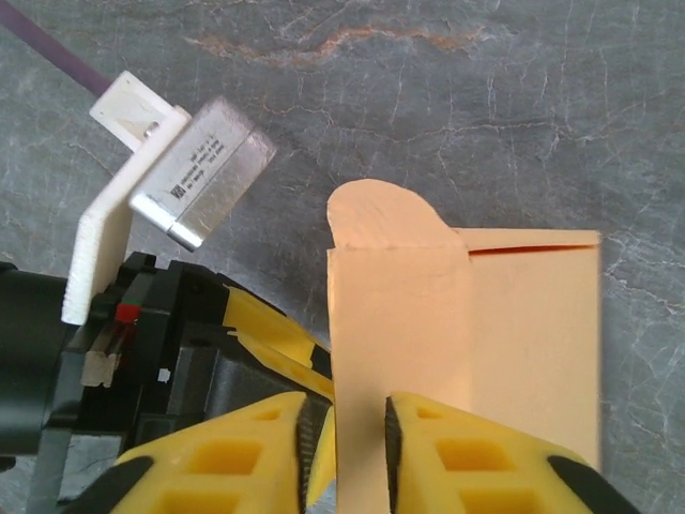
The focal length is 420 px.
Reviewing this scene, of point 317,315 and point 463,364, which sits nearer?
point 463,364

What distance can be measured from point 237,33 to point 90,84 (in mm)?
118

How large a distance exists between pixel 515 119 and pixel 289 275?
0.474ft

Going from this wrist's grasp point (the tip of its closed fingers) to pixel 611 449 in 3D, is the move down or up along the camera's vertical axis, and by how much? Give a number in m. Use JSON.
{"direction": "down", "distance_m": 0.056}

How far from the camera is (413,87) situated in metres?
0.216

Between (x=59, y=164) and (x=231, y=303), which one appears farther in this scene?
(x=59, y=164)

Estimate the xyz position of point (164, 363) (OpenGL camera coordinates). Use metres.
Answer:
(-0.056, -0.034, -0.128)

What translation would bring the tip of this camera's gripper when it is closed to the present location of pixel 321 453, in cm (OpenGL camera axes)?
(-0.8, -2.6, -3.4)

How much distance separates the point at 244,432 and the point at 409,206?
0.081m

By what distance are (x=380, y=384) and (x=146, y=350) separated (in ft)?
0.224

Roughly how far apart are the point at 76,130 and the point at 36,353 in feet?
0.772

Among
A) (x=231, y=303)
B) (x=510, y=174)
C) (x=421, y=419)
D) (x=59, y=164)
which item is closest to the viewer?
(x=421, y=419)

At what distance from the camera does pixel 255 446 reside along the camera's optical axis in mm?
68

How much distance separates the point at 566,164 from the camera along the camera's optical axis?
0.637ft

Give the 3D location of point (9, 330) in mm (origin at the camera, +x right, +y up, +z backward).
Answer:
(-93, -21, -115)

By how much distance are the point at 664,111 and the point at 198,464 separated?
0.725 feet

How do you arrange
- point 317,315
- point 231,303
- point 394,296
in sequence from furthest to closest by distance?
point 317,315 → point 231,303 → point 394,296

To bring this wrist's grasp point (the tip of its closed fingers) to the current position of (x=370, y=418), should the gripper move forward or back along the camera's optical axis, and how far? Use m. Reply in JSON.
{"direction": "forward", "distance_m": 0.017}

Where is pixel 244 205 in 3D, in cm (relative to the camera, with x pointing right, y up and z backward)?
(-6.1, 2.9, -25.0)

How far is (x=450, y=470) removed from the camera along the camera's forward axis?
0.067 metres

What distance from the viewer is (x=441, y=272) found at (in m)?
0.117

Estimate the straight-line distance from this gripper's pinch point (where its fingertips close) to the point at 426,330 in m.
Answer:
0.034

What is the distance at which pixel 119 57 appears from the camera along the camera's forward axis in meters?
0.278

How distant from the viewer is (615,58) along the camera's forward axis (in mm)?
186

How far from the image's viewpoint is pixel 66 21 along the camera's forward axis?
292 millimetres

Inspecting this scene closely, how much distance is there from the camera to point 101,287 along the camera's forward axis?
12.8cm

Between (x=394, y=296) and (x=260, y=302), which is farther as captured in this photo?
(x=260, y=302)
